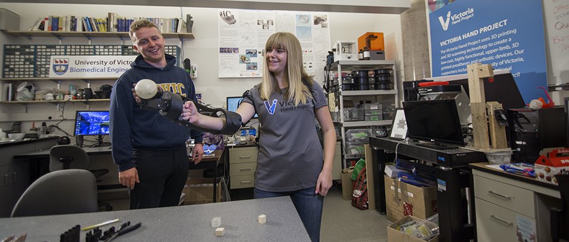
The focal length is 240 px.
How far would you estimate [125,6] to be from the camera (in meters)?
3.40

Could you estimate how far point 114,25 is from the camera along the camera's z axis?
3195 millimetres

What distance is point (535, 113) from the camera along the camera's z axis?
1358 millimetres

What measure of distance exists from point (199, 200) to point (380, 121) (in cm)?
245

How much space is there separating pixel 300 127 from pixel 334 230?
1.56m

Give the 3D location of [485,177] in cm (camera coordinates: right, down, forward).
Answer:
(122, 34, 143)

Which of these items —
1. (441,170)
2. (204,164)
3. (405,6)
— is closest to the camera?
(441,170)

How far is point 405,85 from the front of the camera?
7.30 ft

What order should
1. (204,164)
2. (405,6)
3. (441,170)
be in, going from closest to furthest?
(441,170) → (204,164) → (405,6)

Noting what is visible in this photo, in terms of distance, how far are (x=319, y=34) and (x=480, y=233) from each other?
10.4 ft

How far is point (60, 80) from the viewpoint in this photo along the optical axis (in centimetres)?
321

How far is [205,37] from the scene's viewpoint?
353 cm

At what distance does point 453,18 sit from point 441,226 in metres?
2.15

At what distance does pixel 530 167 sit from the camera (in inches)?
50.4

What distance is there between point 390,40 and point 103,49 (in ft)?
13.4

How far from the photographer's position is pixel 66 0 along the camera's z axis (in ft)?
8.91

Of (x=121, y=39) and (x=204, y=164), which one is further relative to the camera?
(x=121, y=39)

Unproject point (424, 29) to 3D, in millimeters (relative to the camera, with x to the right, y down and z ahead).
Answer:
(1734, -1135, 2930)

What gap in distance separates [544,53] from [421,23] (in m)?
1.38

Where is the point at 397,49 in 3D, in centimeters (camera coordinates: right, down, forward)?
(162, -103, 338)

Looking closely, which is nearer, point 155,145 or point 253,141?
point 155,145

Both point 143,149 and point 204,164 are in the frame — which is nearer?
point 143,149

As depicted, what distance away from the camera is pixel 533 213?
1174 millimetres
